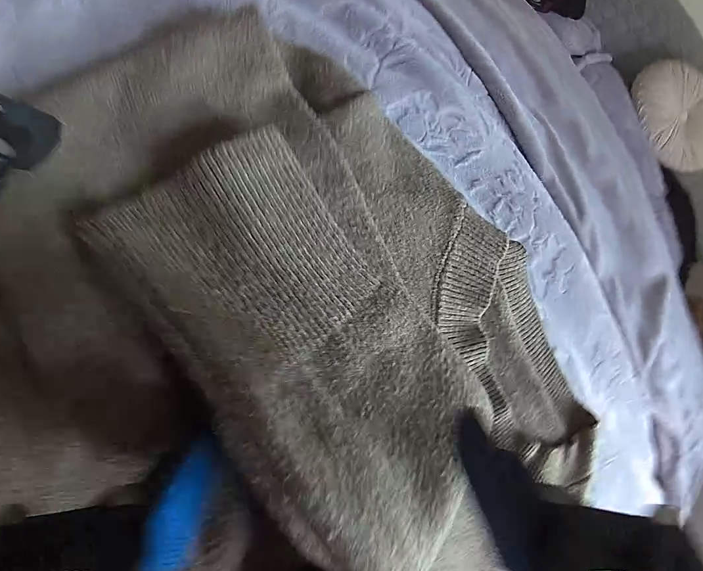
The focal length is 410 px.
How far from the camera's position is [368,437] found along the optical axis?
0.369 feet

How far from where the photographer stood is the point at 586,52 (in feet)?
2.740

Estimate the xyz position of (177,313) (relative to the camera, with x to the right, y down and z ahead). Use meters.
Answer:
(-0.047, 0.007, 0.101)

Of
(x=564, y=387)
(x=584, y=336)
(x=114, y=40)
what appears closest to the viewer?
(x=114, y=40)

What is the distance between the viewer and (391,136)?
17.7 centimetres

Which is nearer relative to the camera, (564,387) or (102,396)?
(102,396)

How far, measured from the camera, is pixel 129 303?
106 mm

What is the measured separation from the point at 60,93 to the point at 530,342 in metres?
0.241

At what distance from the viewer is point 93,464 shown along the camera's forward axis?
0.087m

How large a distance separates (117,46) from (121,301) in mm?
117

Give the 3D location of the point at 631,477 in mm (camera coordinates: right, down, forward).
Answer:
(285, 187, 297)

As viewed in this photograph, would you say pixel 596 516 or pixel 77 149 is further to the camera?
pixel 77 149

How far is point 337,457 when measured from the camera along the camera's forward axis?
0.105m

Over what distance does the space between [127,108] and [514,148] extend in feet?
0.740

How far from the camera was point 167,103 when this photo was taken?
0.128 m

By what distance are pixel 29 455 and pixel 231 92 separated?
0.147 meters

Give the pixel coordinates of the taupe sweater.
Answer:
(296, 284)

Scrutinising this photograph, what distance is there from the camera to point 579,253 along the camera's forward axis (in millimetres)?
263
